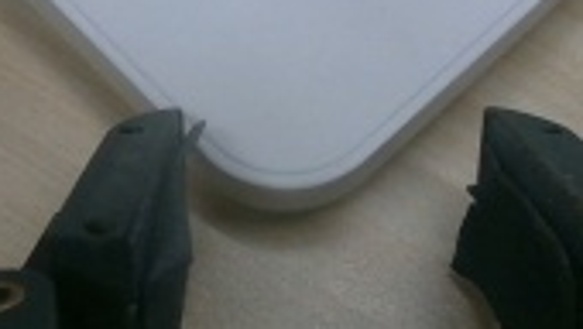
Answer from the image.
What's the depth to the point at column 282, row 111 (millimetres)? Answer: 108 mm.
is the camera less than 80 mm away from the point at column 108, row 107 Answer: No.
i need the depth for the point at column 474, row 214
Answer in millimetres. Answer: 96 mm.
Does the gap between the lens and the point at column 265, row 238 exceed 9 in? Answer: No.
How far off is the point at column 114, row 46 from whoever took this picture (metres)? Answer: 0.111 m.
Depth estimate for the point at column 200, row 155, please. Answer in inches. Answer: 4.1 in.
